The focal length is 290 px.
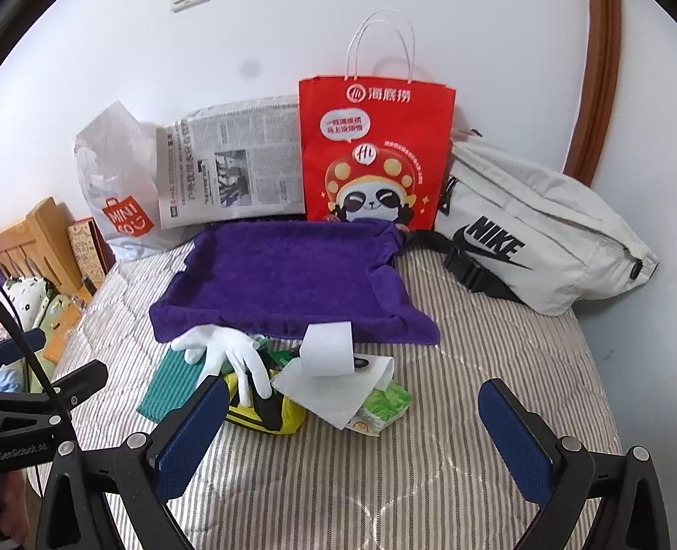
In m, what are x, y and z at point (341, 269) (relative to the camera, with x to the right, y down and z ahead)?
(0.005, -0.008, 0.453)

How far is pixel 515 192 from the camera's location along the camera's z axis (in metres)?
0.370

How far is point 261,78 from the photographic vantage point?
434 mm

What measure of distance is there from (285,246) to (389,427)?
33.9cm

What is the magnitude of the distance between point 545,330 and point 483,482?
254 mm

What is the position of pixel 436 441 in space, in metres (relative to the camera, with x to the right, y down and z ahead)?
(0.102, 0.174, 0.260)

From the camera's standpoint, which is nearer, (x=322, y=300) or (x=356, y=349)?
(x=356, y=349)

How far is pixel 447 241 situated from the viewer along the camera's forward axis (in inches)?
18.54

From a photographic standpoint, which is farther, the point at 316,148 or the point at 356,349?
the point at 316,148

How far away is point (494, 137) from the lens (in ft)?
1.572

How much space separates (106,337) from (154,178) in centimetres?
28.1

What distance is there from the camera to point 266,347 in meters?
0.355

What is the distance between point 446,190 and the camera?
443mm

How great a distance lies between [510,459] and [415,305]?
1.114 feet

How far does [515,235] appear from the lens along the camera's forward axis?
36.4 cm

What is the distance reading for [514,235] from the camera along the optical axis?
36.4cm

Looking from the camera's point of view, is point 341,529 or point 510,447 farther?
point 341,529

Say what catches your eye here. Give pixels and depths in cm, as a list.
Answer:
- striped bedcover (466, 351): 34.1 cm
- red panda-print paper bag (377, 152): 42.3 cm
- yellow-and-black pouch (267, 410): 26.9 cm
- white toilet-paper roll (327, 348): 27.7 cm
- loose white tissue sheet (334, 395): 26.4 cm
- grey Nike waist bag (529, 237): 34.9 cm
